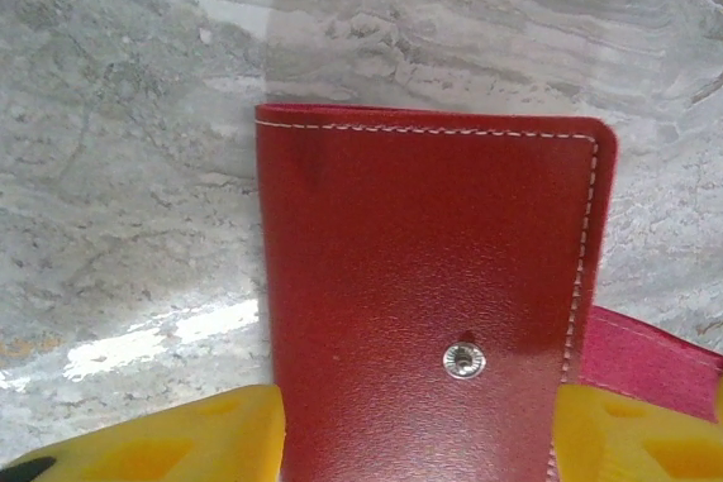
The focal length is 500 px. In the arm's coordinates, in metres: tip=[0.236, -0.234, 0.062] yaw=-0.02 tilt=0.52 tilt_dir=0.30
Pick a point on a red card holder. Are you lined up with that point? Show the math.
Red card holder: pixel (432, 238)
Going straight down, the gripper lands at: (370, 356)
Gap right in the image ≈ 0.011 m
Gap up in the image ≈ 0.029 m
Image right, in the arm's axes = (cos(yaw), sin(yaw)) = (cos(-0.02), sin(-0.02)) = (1.000, -0.020)
Image up, in the arm's axes = (-sin(yaw), cos(yaw)) = (0.020, 1.000)
Move = gap right * image right + gap up * image up = 0.011 * (1.000, -0.020) + 0.029 * (0.020, 1.000) = (0.012, 0.029) m
Target = tip + move = (0.236, -0.234) + (0.012, 0.029) = (0.248, -0.205) m
Distance to move = sqrt(0.012^2 + 0.029^2) = 0.031 m
Lined up (within 0.02 m)? 0.031 >= 0.02, so no
